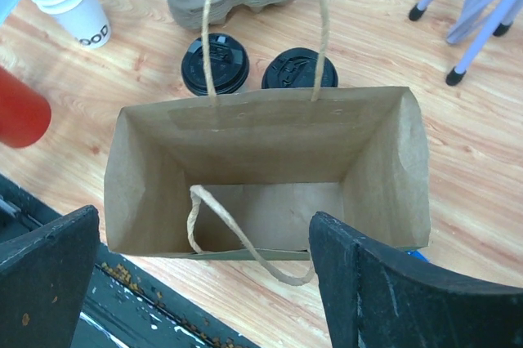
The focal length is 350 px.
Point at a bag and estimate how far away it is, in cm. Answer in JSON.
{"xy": [286, 153], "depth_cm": 37.0}
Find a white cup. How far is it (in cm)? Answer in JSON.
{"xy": [77, 12], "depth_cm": 54.2}
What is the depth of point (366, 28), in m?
0.556
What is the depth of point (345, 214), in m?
0.470
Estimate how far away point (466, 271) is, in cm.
43.8
